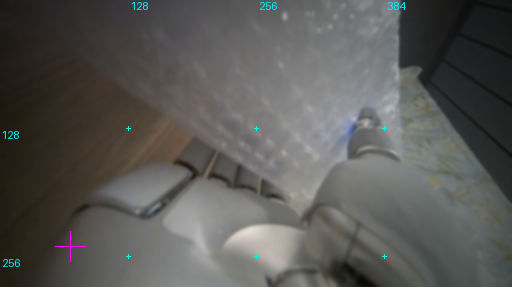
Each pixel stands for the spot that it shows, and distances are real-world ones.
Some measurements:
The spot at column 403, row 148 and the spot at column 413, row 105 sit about 28.2 cm from each other.
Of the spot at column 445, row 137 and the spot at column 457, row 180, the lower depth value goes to the spot at column 457, row 180.
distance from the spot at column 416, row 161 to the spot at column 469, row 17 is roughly 189.7 cm
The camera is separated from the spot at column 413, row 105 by 80.6 cm.
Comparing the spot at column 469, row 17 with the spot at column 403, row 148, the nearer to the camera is the spot at column 403, row 148.
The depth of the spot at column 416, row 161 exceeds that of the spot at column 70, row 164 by 45.4 cm.
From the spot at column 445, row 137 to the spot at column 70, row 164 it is 104.5 cm.
